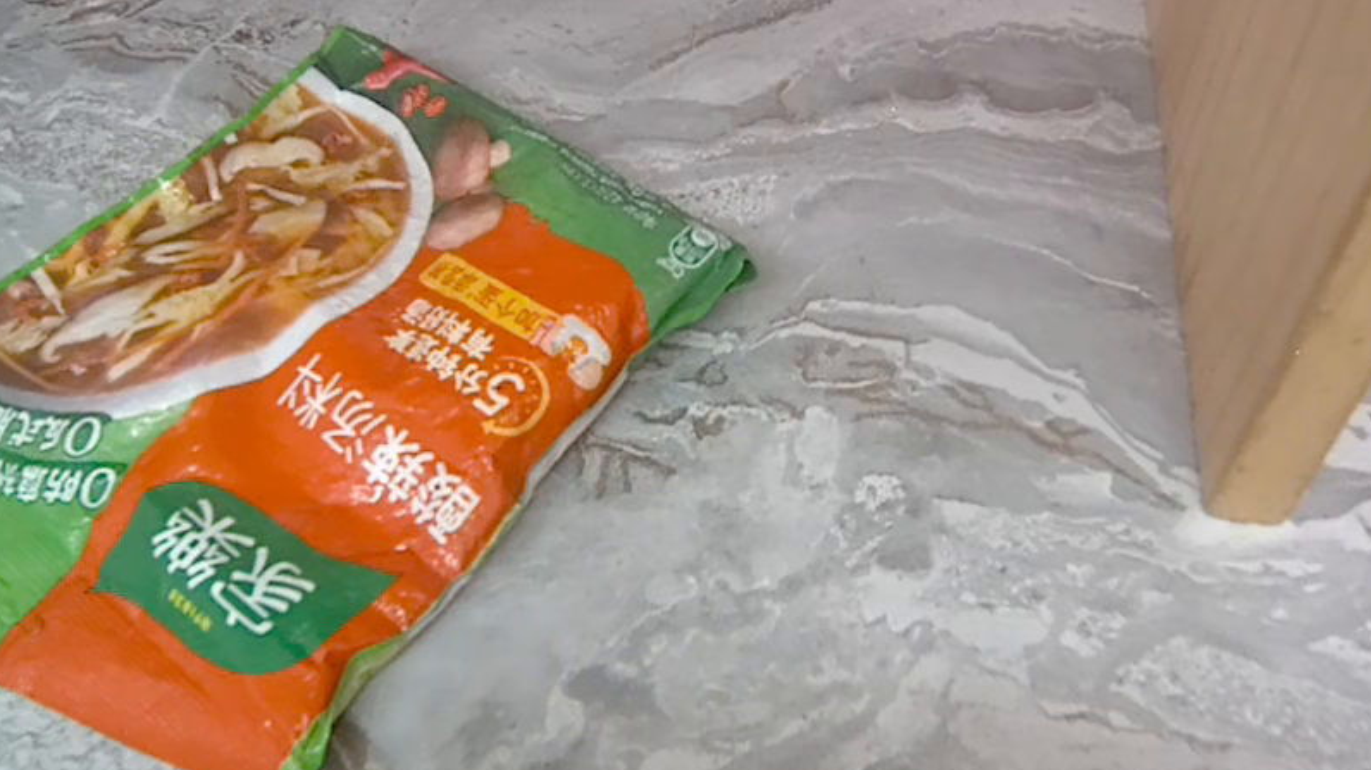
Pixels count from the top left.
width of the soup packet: 0.14 m.
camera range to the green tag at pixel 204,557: 0.19 m.
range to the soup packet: 0.21 m.
